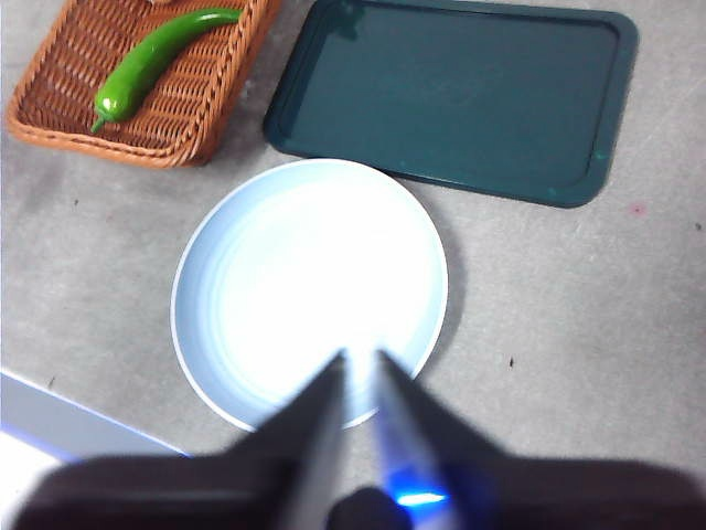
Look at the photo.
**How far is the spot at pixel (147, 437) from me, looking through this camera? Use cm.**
36cm

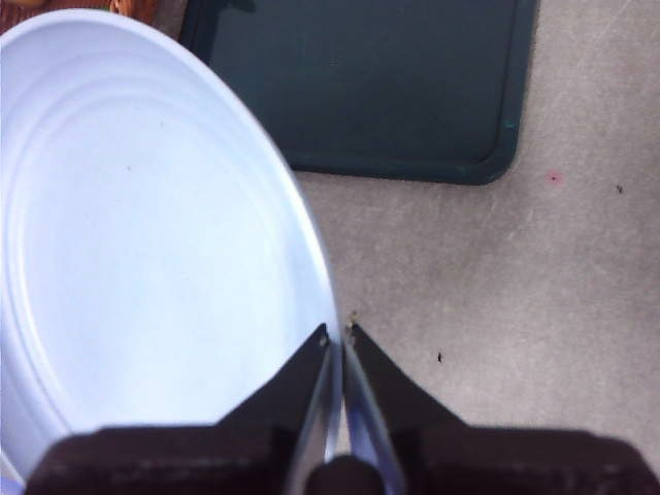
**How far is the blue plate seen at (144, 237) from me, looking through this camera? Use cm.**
18cm

